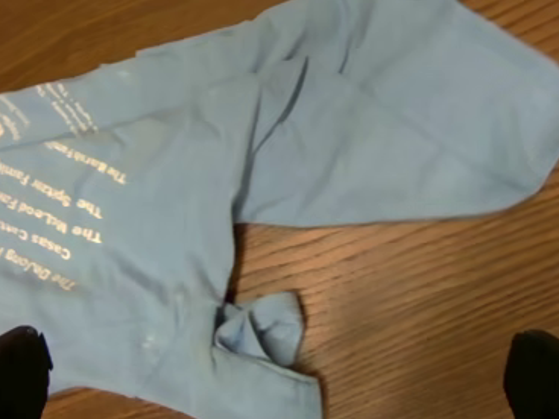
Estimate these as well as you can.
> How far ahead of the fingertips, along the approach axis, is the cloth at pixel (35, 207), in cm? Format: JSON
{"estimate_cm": 25.9}
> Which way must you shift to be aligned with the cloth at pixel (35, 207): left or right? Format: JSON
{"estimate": "left"}
